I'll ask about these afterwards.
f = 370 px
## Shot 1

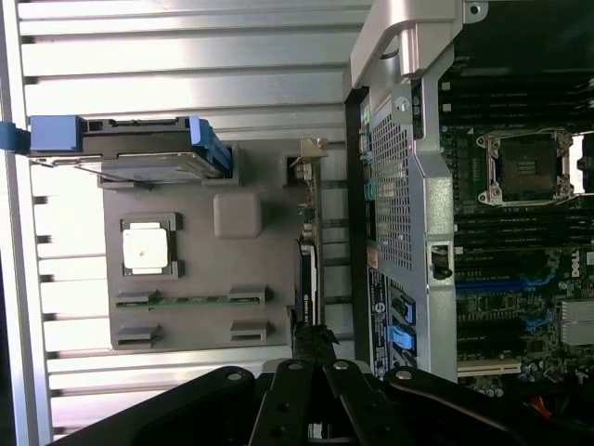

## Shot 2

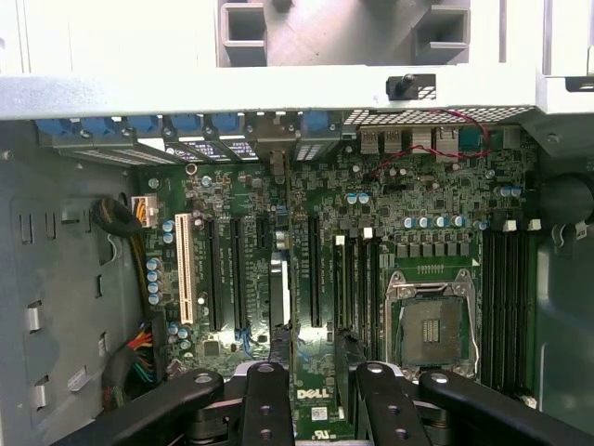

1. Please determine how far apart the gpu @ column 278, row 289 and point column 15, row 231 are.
138mm
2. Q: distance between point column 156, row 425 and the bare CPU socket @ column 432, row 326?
268mm
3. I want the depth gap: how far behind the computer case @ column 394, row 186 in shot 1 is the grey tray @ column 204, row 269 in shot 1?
101mm
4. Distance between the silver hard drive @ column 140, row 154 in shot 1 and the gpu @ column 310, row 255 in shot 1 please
148mm
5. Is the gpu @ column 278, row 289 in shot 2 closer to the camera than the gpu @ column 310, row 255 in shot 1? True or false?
true
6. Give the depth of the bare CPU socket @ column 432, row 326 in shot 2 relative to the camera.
303mm
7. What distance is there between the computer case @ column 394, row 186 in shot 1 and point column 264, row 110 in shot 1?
171mm
